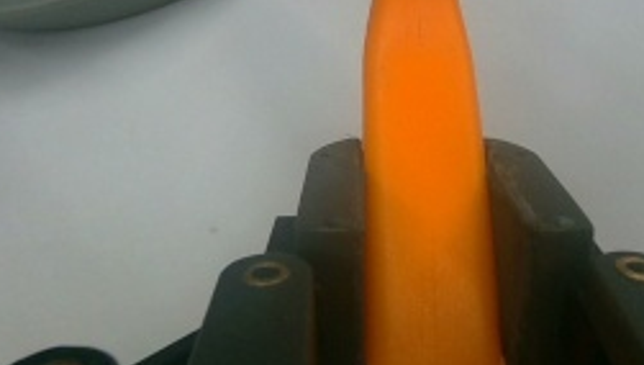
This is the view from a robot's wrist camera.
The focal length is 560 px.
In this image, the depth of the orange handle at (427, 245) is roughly 8.7 centimeters.
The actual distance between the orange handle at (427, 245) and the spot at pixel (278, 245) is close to 2.3 centimeters.
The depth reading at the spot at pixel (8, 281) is 20.7 centimeters.
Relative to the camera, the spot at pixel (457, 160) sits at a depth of 8.9 centimeters.
